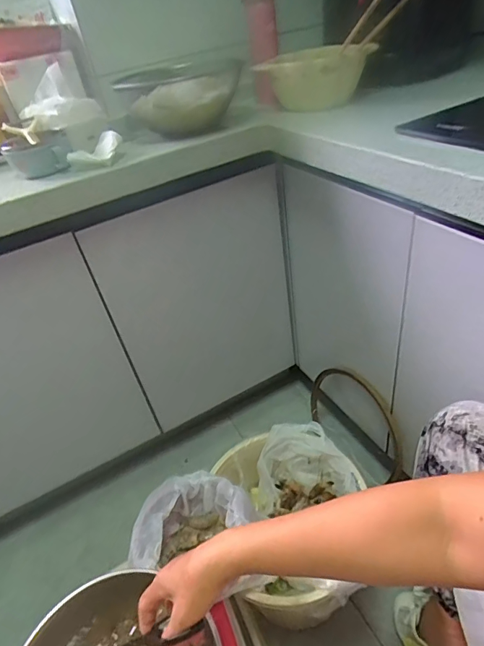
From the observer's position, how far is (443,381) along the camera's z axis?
80.1cm

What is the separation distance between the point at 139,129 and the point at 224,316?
1.654ft

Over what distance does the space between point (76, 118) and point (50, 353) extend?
52.1 cm

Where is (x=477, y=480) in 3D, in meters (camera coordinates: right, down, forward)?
(0.181, 0.121, 0.316)

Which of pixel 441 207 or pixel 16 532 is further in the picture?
pixel 16 532

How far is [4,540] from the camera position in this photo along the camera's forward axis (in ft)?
3.422

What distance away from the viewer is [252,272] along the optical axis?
1039 millimetres

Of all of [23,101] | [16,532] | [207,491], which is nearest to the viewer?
[207,491]

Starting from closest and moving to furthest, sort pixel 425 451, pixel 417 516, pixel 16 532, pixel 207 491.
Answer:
1. pixel 417 516
2. pixel 425 451
3. pixel 207 491
4. pixel 16 532

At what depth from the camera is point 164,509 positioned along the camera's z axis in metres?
0.658

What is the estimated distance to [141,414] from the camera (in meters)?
1.086

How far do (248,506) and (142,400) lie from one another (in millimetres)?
513

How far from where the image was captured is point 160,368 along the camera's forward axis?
1.154 m

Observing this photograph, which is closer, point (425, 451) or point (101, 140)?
point (425, 451)

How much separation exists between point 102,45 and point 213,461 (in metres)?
1.130

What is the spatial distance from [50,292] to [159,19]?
0.649 metres

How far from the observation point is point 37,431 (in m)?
1.005

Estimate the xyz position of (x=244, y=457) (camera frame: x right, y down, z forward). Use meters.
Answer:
(0.005, 0.263, 0.806)

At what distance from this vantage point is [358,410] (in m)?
1.055

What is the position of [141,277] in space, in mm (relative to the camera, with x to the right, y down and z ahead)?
(-247, -110, 1005)

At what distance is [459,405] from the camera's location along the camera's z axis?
21.75 inches

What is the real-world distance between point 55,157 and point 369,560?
0.706 metres

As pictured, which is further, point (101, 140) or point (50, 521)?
point (50, 521)
